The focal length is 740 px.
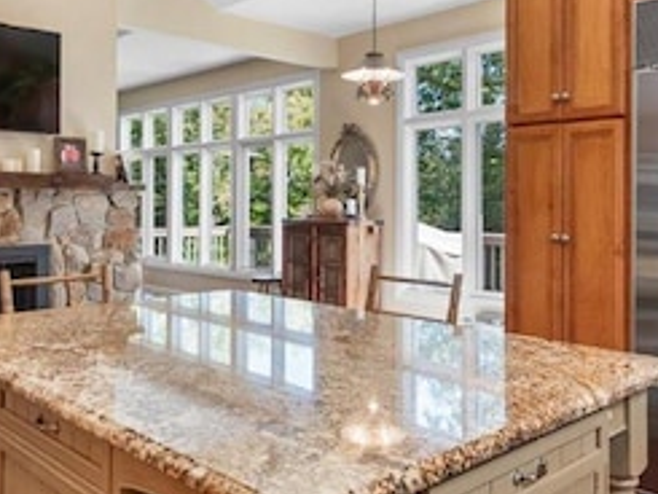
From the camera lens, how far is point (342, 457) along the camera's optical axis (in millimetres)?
1120

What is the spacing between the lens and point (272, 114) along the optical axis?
7980 millimetres

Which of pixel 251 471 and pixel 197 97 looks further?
pixel 197 97

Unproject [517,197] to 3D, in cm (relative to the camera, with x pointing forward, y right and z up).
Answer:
(336, 85, 23)

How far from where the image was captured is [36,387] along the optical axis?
149 cm

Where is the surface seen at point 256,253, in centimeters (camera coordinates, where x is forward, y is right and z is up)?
(831, -82, -6)

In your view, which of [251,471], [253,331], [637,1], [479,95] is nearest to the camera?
[251,471]

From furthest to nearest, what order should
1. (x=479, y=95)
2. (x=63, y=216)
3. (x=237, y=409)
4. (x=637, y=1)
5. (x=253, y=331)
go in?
1. (x=479, y=95)
2. (x=63, y=216)
3. (x=637, y=1)
4. (x=253, y=331)
5. (x=237, y=409)

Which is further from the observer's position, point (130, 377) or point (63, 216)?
point (63, 216)

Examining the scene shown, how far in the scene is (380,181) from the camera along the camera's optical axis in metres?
6.73

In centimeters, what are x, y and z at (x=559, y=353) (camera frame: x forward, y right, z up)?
(183, 56, -25)

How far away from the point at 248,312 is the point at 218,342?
49 centimetres

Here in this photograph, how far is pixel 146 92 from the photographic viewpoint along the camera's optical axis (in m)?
9.61

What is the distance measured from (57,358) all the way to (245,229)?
6705 mm

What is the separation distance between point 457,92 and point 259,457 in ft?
18.1

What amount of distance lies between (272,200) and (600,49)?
210 inches

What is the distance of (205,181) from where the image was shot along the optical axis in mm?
8957

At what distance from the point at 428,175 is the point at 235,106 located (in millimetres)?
2888

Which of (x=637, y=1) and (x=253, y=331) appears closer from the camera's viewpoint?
(x=253, y=331)

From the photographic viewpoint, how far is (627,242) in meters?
2.98

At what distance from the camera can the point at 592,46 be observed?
3.05m

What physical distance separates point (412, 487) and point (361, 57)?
634cm

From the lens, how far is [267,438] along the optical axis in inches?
47.2
